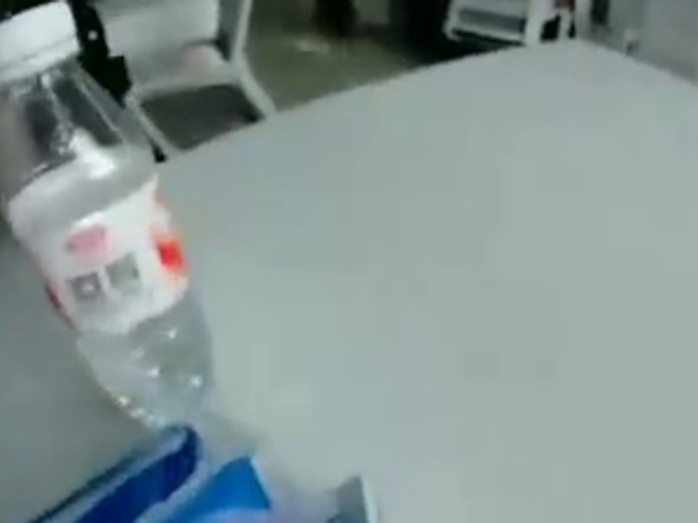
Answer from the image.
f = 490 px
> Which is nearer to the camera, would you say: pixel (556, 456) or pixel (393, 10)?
Pixel (556, 456)
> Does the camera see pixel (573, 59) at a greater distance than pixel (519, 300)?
Yes
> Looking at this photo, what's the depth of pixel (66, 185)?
Around 132 mm
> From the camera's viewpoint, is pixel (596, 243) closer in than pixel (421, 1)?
Yes
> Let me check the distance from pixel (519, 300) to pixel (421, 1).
Around 3299 mm
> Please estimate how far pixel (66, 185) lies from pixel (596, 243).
Around 293 mm
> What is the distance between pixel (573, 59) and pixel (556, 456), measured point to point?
Around 663 mm
